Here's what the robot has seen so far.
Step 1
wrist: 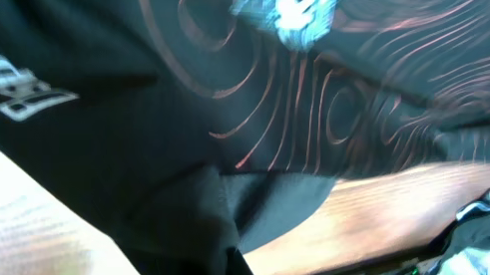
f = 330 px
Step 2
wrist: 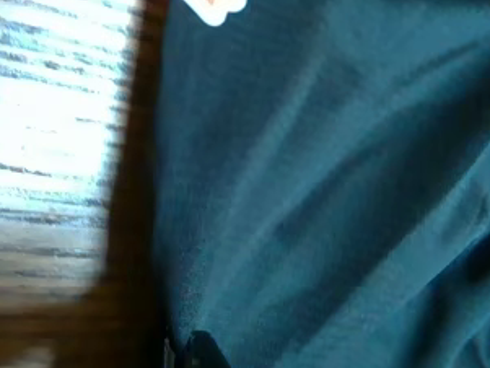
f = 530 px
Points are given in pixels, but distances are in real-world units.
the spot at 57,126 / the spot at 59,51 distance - 13 mm.
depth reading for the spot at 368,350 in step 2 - 145 mm.
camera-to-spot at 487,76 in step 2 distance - 144 mm.
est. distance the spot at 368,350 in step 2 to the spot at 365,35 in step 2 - 81 mm.
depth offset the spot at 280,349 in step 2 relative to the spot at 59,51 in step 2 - 36 mm.
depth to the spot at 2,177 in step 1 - 155 mm.
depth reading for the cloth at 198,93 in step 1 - 178 mm.
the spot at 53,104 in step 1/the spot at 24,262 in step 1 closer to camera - The spot at 53,104 in step 1.
